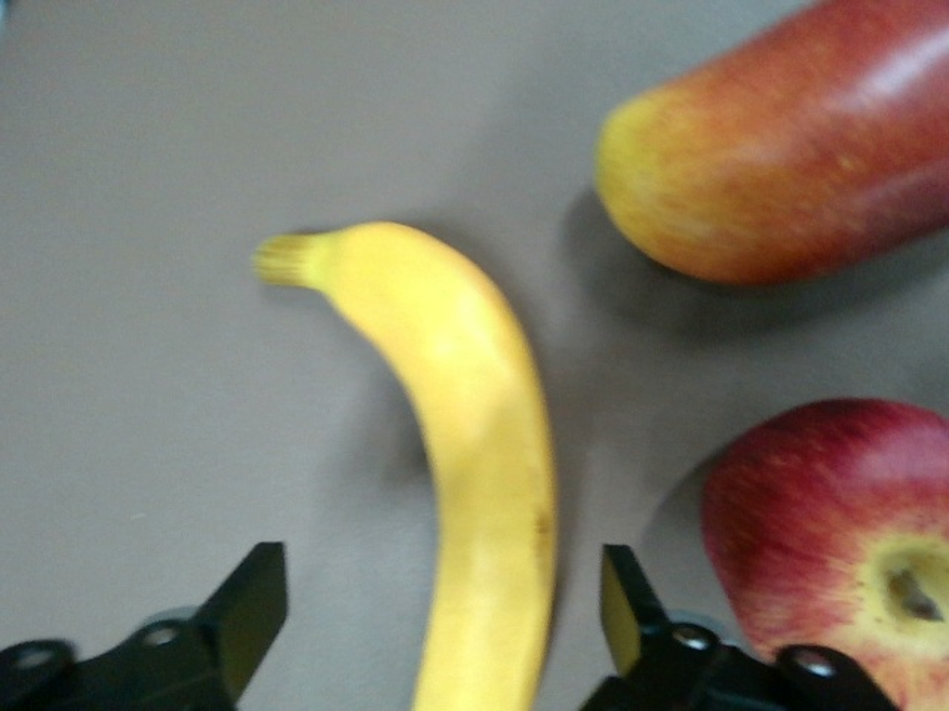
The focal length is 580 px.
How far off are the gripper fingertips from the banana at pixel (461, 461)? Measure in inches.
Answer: 1.4 inches from the fingertips.
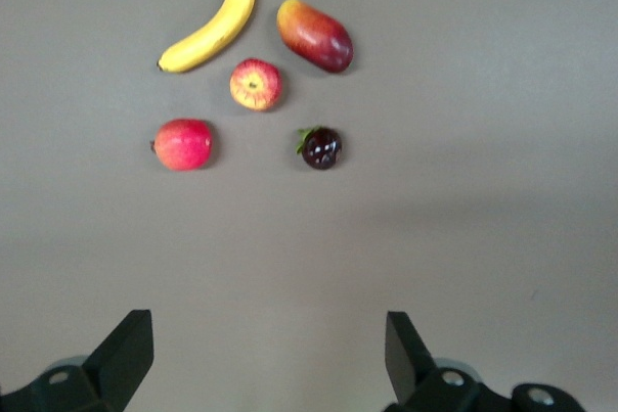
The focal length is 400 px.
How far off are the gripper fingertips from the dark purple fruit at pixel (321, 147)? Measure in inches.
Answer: 15.7 inches from the fingertips.
